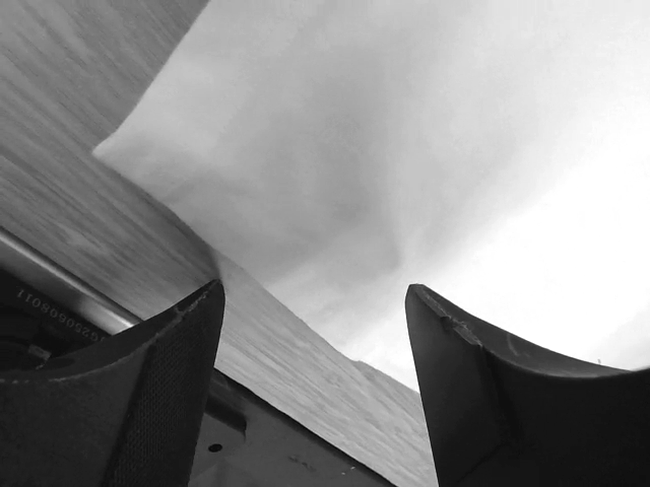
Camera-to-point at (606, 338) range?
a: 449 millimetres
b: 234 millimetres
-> b
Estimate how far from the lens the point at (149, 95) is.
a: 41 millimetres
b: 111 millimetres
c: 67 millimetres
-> b
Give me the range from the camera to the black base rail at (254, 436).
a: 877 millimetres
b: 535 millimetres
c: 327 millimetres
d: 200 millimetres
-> d
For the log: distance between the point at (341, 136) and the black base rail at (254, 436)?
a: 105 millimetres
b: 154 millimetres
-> b
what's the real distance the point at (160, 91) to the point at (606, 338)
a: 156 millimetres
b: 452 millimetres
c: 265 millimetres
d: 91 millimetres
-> c
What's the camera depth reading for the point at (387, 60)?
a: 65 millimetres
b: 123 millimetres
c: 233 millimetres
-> b
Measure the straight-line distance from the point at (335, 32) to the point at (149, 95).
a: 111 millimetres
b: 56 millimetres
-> b
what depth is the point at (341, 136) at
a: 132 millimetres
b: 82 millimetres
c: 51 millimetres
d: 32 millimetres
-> a
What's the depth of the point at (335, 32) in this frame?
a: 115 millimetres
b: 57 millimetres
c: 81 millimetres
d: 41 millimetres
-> a
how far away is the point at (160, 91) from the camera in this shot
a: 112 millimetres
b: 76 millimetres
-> a
